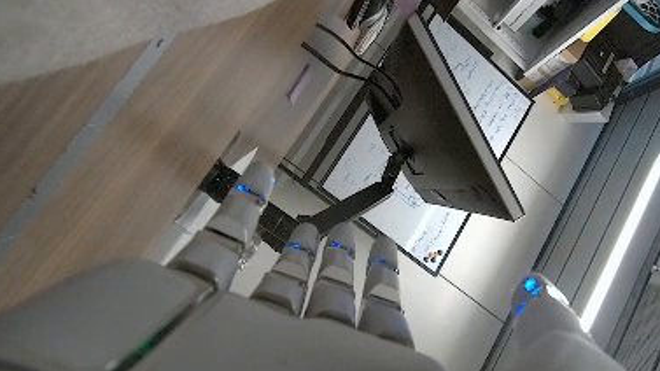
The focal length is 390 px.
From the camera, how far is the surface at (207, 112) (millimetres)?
420 mm from the camera.

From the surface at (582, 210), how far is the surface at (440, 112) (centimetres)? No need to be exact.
My estimate is 211 cm.

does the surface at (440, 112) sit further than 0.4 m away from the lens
Yes.

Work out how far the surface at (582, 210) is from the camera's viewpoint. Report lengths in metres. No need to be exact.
2.23 m from the camera.

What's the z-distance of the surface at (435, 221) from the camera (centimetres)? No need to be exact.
About 211 cm from the camera.

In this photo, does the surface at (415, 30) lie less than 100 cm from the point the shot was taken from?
Yes.

